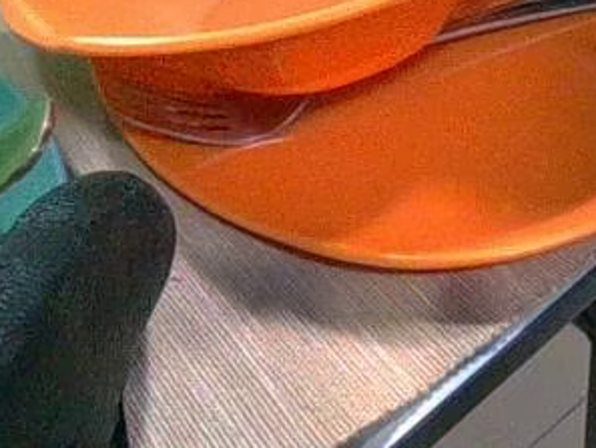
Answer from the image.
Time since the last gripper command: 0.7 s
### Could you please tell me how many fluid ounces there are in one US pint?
There are 16 US fluid ounces in one US pint.

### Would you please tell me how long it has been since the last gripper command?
It has been 0.7 seconds since the last gripper command.

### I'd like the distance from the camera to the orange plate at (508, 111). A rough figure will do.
22 cm.

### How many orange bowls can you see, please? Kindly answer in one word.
One

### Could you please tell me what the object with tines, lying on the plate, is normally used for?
It is normally used for picking up food and eating it.

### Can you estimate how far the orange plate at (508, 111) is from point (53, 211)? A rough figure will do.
The distance is about 17 cm.

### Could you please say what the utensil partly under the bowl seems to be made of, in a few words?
Shiny metal, probably steel

